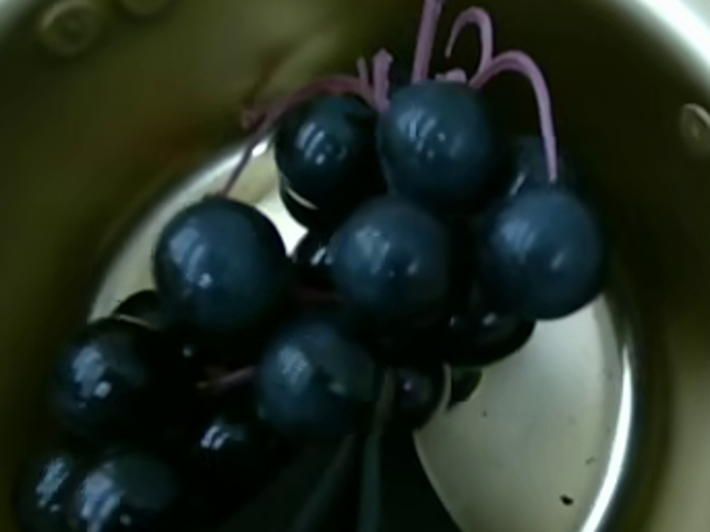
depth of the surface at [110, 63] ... 15.4 centimeters
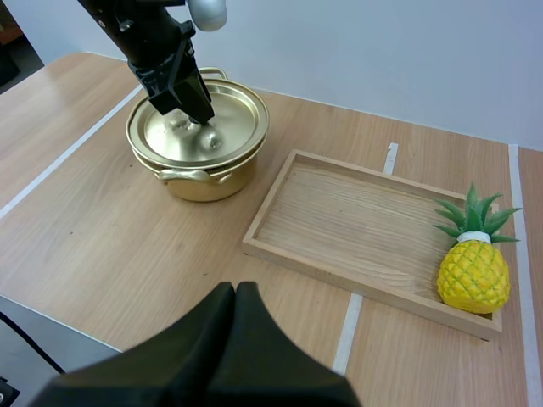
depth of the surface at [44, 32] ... 66.9 centimeters
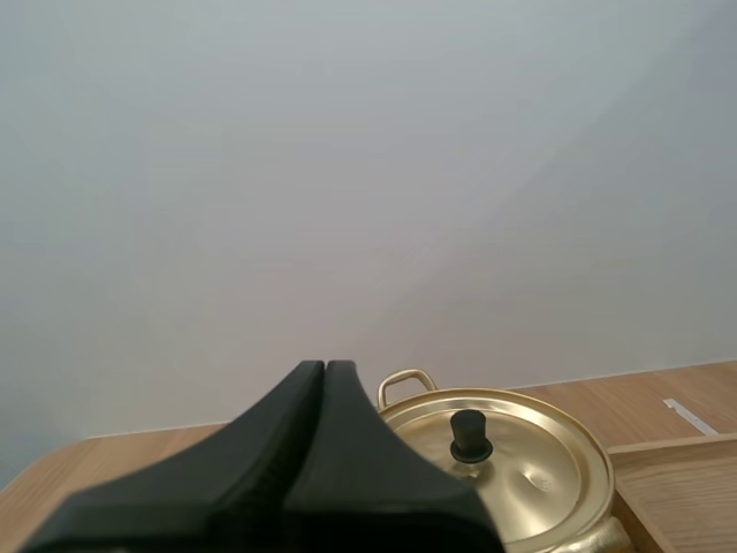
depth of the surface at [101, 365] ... 48.5 centimeters
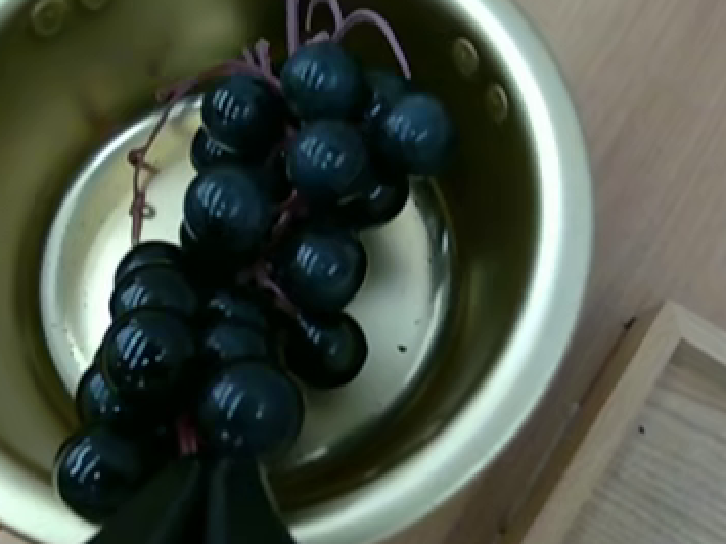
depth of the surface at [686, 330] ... 21.5 centimeters
